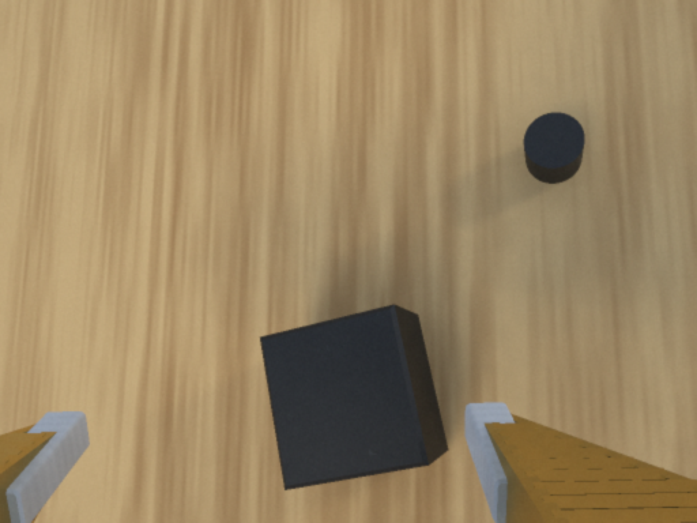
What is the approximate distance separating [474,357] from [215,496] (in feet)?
0.29

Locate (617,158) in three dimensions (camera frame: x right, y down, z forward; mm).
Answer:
(72, -28, 170)

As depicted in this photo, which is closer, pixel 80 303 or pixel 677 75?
pixel 677 75

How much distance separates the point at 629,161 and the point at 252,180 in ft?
0.36

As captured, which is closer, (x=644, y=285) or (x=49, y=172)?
(x=644, y=285)

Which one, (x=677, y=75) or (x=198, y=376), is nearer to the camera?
(x=677, y=75)

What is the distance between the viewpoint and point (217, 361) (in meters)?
0.20

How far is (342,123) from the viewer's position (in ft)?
0.65

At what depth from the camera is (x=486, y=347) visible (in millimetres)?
172

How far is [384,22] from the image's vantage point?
198 millimetres

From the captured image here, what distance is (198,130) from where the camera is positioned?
21.2cm

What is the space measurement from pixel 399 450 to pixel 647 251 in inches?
3.26

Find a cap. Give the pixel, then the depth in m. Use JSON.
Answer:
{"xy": [554, 147], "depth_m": 0.161}

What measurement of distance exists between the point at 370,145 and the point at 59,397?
13.3cm

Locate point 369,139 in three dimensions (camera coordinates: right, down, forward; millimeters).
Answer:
(6, -37, 193)

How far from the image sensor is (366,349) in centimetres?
15.0

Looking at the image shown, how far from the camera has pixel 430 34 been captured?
0.19 metres

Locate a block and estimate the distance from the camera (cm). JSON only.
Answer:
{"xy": [353, 398], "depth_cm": 14.9}

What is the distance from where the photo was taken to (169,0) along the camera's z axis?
0.23 metres
